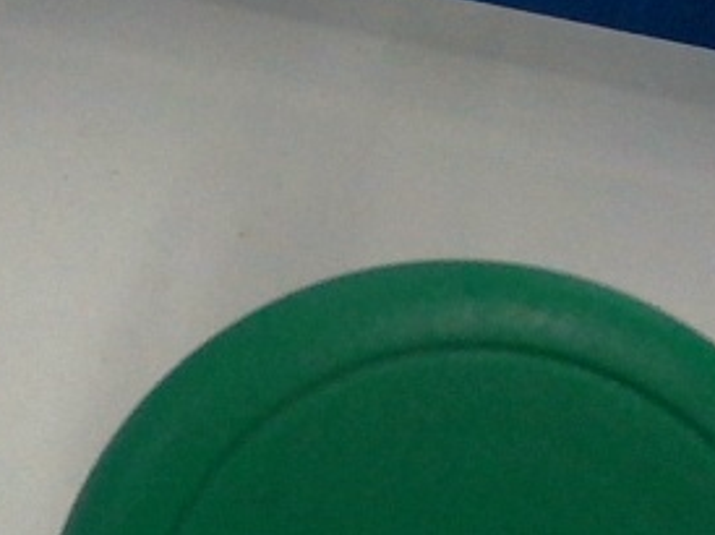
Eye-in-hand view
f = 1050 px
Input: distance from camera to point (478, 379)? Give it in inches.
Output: About 2.7 in.
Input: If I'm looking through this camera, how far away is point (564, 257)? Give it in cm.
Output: Point (564, 257) sits about 35.9 cm away.
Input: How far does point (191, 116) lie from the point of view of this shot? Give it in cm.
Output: 37.8 cm from the camera.
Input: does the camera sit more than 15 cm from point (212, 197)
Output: yes
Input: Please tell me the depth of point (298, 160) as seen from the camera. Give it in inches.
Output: The camera is 14.6 in from point (298, 160).
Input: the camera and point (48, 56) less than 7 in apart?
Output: no
